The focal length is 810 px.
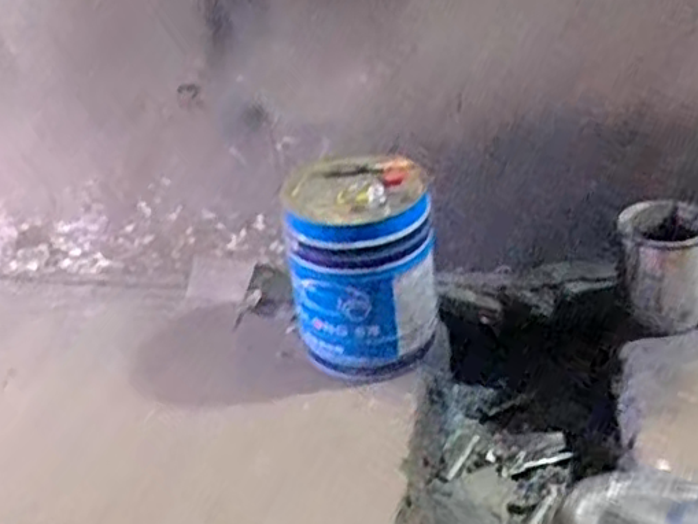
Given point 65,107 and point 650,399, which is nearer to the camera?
point 650,399

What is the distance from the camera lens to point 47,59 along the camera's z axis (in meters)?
1.783

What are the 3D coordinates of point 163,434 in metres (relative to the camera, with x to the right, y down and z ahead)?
(-0.367, 0.342, 1.611)

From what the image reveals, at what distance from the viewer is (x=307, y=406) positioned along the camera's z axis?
1612mm

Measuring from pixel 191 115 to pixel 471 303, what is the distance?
0.758m

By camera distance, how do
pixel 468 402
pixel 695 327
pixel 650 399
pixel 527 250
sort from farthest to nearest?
pixel 468 402 → pixel 527 250 → pixel 695 327 → pixel 650 399

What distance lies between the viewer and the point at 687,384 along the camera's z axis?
144.0 centimetres

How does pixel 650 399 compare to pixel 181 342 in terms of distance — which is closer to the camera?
pixel 650 399

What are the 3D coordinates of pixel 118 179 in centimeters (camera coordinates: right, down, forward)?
(-54.0, -19.5, 190.5)

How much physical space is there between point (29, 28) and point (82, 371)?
0.799 m

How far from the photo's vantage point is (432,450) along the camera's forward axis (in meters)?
1.560

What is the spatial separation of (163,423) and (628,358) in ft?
3.032

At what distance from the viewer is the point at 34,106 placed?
6.105 feet

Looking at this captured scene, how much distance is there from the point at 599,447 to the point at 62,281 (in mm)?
1336

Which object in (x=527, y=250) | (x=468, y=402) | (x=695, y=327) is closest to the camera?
(x=695, y=327)

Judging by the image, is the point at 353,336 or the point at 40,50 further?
the point at 40,50

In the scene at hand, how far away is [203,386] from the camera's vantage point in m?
1.789

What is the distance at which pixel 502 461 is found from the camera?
164.7 cm

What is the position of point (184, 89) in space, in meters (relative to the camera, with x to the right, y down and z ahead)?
(-0.352, -0.368, 1.734)

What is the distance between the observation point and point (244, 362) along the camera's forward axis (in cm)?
175.1

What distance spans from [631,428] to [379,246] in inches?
22.01

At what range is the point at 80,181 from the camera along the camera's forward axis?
192.7 cm

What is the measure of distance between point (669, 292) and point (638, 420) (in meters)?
0.294
